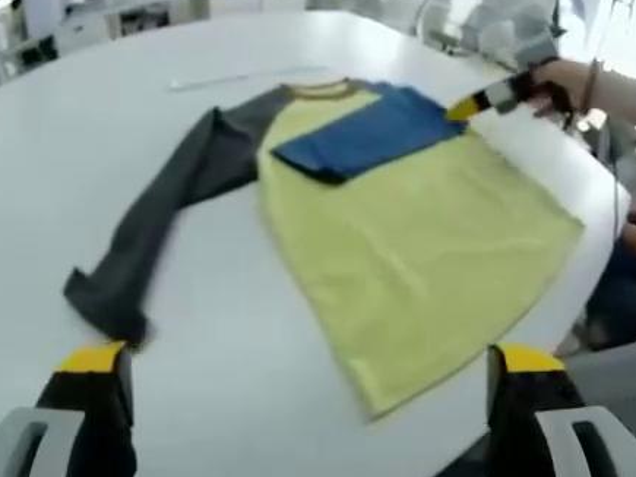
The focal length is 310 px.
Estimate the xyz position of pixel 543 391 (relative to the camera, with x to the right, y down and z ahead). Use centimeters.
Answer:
(6.8, 4.7, 6.7)

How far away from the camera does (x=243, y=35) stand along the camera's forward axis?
65.1 centimetres

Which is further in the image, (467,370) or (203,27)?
(203,27)

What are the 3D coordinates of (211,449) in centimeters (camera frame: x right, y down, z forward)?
(-6.2, 12.8, 14.7)

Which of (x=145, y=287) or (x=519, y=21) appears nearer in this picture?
(x=145, y=287)

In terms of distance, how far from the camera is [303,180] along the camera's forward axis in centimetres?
29.9

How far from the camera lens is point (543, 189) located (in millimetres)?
350

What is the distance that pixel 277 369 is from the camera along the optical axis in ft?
0.61

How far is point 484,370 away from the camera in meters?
0.19

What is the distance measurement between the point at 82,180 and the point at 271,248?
0.24 meters

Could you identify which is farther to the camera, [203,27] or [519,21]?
[203,27]

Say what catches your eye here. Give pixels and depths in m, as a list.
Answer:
- shirt [413,240]: 0.267 m

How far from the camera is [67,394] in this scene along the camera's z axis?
60mm

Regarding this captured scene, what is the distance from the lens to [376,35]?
770 millimetres

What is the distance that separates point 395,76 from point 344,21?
1.764 ft

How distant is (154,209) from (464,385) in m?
0.29

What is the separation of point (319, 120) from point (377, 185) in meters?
0.13

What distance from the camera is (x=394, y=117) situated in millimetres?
406
